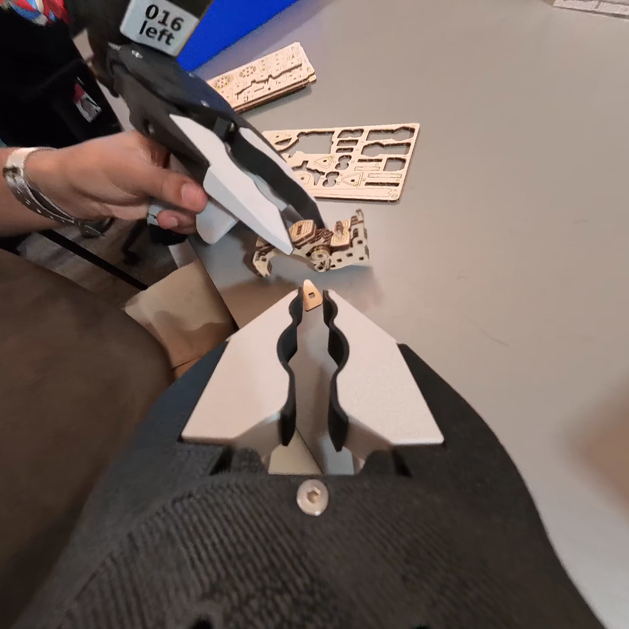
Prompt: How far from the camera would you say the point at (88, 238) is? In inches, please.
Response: 63.3 in

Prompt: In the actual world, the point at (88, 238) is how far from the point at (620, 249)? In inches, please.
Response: 85.6 in

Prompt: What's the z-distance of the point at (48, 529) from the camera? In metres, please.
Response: 0.146 m

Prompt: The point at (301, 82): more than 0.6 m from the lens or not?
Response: no

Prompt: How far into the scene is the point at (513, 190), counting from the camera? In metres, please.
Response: 0.189 m

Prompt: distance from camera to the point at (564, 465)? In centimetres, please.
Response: 12.3 cm

